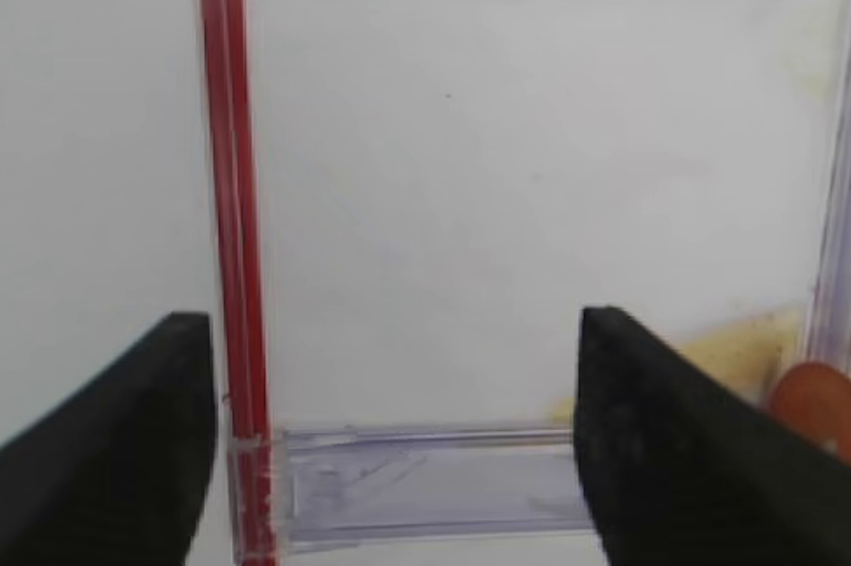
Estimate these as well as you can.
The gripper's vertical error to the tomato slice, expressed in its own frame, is 6.7 cm down.
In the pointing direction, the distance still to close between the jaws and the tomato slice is 8.4 cm.
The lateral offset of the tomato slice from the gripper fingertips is 11.1 cm right.
